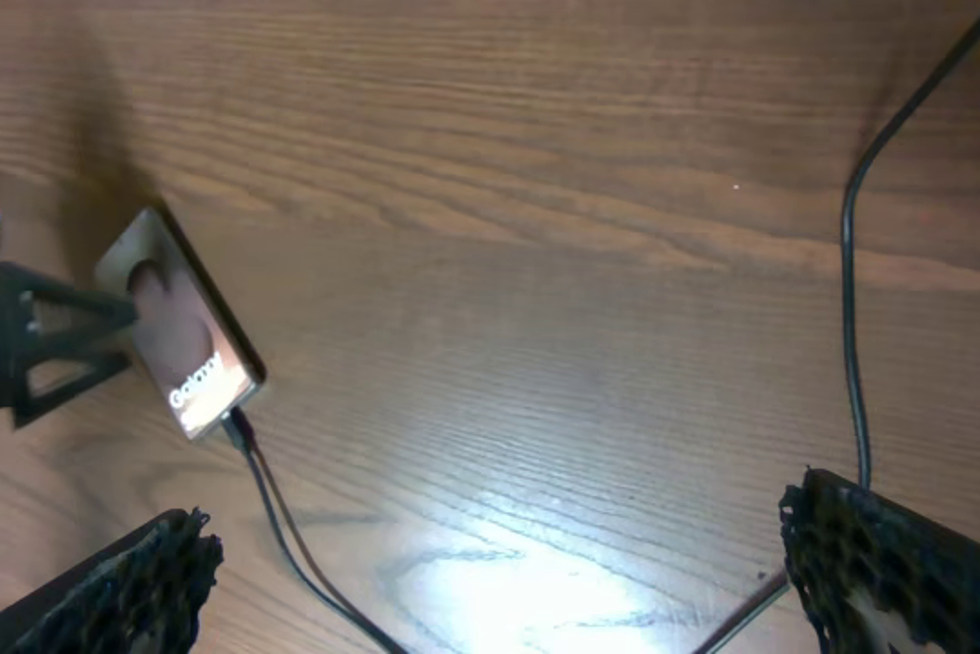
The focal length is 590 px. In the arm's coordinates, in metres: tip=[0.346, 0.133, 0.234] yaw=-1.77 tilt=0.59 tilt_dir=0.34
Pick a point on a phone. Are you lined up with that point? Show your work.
Phone: at (193, 346)
Spot straight below the gripper: (619, 416)
Offset right in the image ≈ -0.290 m
Offset up in the image ≈ 0.038 m
Image right, in the arm's axes = (cos(yaw), sin(yaw)) = (cos(-1.77), sin(-1.77)) = (-0.198, -0.980)
Image up, in the arm's axes = (-sin(yaw), cos(yaw)) = (0.980, -0.198)
Move = offset right × image right + offset up × image up = -0.290 × (-0.198, -0.980) + 0.038 × (0.980, -0.198) = (0.095, 0.277) m
New position = tip + move = (0.346, 0.133) + (0.095, 0.277) = (0.441, 0.410) m
Distance to move = √(0.095² + 0.277²) = 0.293 m
Lined up (within 0.02 m)? 0.293 ≥ 0.02, so no
